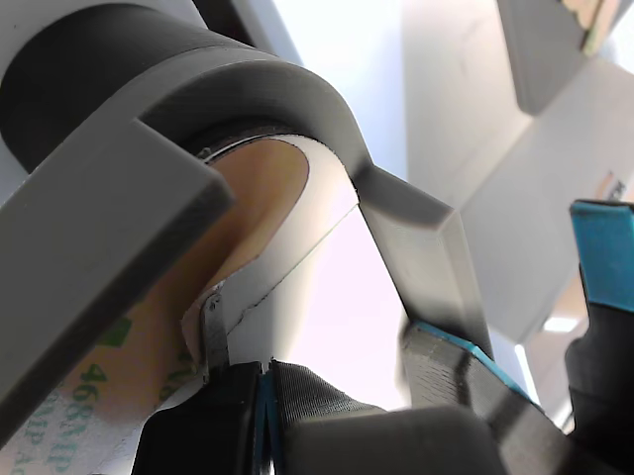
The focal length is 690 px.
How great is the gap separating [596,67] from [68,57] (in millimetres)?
358

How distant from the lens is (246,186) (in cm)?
10.5

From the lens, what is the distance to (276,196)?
0.366 ft

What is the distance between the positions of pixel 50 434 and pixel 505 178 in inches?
12.31

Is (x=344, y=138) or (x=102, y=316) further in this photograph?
(x=344, y=138)

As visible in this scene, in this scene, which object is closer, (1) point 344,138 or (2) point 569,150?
(1) point 344,138

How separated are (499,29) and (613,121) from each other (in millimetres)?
102

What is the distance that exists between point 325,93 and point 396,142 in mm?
186

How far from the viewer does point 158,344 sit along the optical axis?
10.8 cm

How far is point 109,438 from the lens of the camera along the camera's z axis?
110 mm

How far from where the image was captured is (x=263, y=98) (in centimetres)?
10.9

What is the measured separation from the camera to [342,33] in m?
0.245

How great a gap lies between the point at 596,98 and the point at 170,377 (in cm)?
34.2

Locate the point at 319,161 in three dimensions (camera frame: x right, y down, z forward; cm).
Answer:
(-0.1, -1.5, 11.5)

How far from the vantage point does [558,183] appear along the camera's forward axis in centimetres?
35.3

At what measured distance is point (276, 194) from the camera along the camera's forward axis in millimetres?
111

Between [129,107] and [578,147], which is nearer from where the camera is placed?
[129,107]

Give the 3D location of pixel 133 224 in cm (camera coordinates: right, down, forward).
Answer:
(-2.4, -0.4, 8.0)

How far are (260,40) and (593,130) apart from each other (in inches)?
8.67

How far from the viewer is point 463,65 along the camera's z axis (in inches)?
12.05

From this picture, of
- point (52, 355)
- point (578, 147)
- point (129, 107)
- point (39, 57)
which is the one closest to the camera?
point (52, 355)

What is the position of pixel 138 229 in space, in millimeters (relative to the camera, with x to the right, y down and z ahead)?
(-23, -3, 80)

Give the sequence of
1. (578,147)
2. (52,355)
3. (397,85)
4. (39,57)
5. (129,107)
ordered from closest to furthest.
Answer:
(52,355), (129,107), (39,57), (397,85), (578,147)
